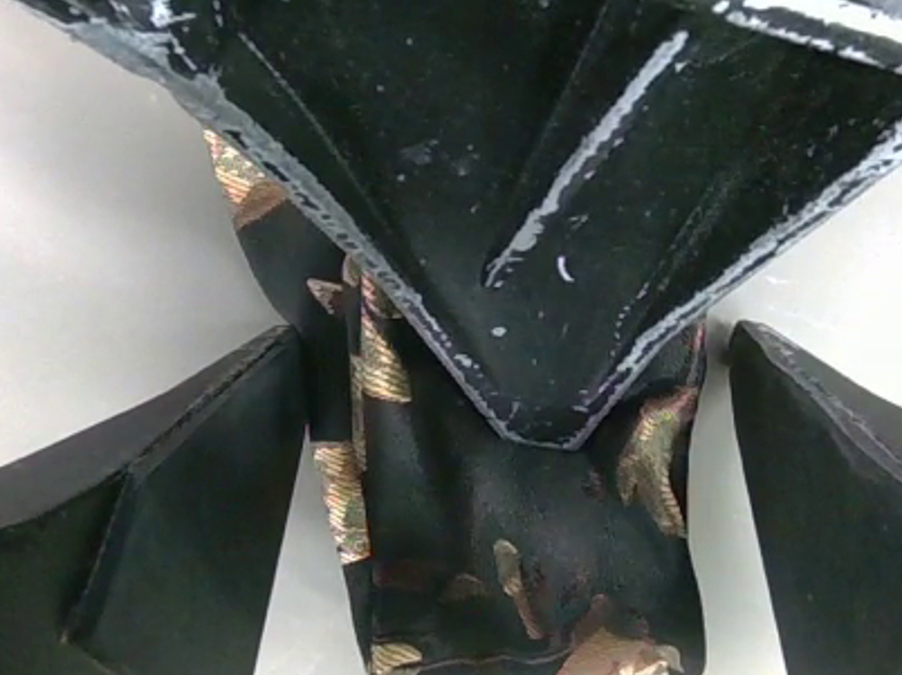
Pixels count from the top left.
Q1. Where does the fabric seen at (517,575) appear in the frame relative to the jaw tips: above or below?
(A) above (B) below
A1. B

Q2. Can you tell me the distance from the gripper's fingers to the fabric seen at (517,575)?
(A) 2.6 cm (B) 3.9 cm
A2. B

